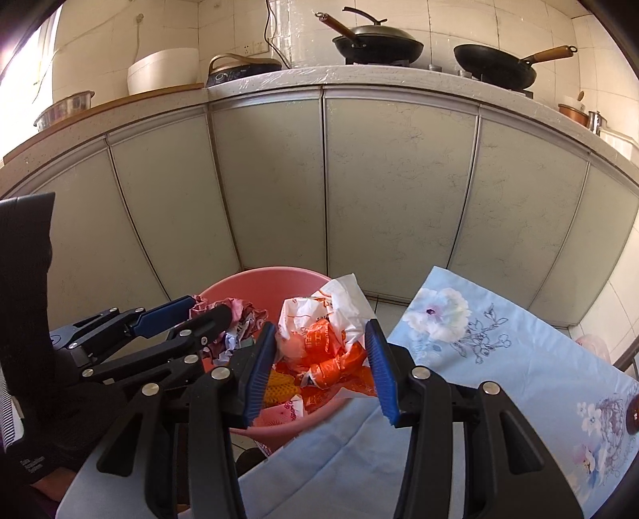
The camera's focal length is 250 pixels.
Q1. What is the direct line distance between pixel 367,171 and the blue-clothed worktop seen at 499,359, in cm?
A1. 54.7 centimeters

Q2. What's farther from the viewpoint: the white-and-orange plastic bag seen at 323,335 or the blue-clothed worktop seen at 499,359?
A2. the blue-clothed worktop

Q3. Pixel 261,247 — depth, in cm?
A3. 91.4 centimeters

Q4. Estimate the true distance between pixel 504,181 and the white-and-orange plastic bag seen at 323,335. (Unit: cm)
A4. 66.2 centimeters

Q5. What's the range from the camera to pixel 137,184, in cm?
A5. 47.0 centimeters

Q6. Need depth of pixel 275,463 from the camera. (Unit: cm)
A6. 14.5 centimeters

